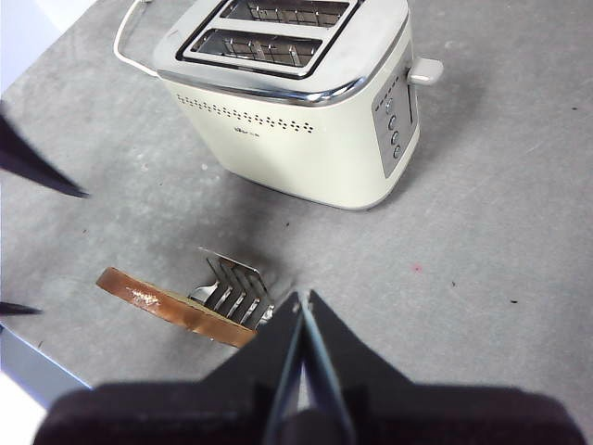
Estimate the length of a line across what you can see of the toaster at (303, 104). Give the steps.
Physical size: about 24.6 cm
Endpoints: (179, 104), (417, 104)
Size in pixels = 417 - 179 = 238 px
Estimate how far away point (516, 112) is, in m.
0.481
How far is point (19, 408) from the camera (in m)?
0.468
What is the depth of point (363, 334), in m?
0.398
